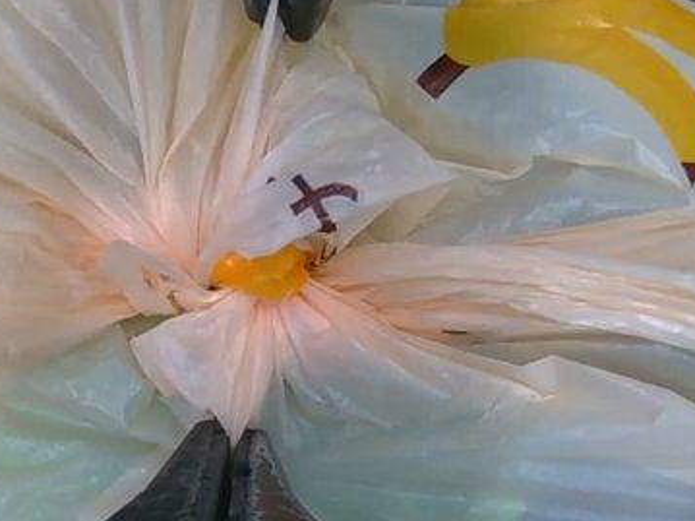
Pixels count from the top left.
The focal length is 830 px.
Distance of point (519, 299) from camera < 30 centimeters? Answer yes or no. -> Yes.
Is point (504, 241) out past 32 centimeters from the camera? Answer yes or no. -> No.
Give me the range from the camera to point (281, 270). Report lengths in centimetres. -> 13.9
